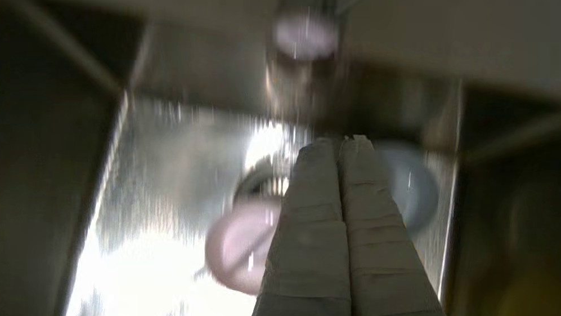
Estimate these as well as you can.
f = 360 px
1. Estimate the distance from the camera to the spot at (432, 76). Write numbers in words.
Thirty centimetres.
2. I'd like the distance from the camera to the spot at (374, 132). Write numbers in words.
Forty-six centimetres.
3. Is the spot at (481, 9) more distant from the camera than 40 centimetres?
No.
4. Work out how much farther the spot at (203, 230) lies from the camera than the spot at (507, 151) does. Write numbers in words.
Ten centimetres.
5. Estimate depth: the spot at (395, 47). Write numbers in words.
Twenty-nine centimetres.
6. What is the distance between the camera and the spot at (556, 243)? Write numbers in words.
Thirty centimetres.
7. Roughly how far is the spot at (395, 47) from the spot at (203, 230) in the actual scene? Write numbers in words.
Thirty-four centimetres.
